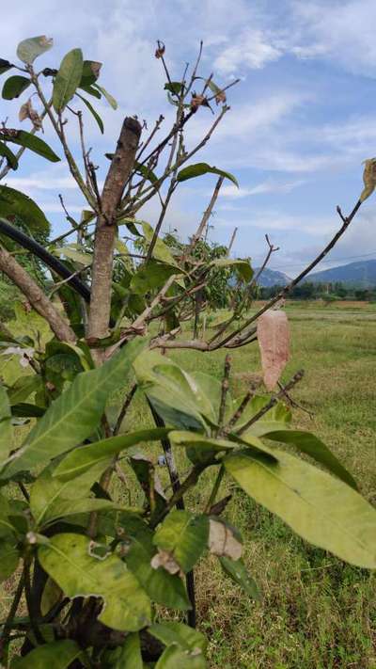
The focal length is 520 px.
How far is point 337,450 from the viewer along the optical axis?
12.1ft

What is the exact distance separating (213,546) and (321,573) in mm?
2021

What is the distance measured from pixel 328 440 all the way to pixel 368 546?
12.3 feet

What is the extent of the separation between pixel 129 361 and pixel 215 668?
1.60 m

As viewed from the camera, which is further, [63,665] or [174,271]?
[174,271]

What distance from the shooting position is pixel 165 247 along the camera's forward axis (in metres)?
0.81

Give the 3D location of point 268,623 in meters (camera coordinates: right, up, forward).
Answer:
(0.28, -1.01, 1.83)

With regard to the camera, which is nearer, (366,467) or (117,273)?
(117,273)

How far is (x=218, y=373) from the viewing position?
6.19 meters

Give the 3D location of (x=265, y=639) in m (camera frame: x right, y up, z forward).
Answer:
(0.26, -1.02, 1.75)

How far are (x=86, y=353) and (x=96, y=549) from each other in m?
0.19

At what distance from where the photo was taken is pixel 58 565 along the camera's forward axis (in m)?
0.39

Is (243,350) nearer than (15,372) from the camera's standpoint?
No

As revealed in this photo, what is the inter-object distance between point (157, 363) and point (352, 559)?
0.21 m

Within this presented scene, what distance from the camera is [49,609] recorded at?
0.59 m

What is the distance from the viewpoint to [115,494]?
260 centimetres

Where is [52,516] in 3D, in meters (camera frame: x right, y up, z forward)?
(-0.11, -0.15, 0.43)

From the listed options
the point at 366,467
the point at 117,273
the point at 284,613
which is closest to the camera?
the point at 117,273

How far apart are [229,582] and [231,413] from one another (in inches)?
69.9

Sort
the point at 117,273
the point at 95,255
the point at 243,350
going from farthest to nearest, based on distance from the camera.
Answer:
1. the point at 243,350
2. the point at 117,273
3. the point at 95,255

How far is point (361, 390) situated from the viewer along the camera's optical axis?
5688 mm

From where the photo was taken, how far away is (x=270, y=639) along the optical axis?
1.76m

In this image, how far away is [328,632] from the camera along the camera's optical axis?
1795 millimetres
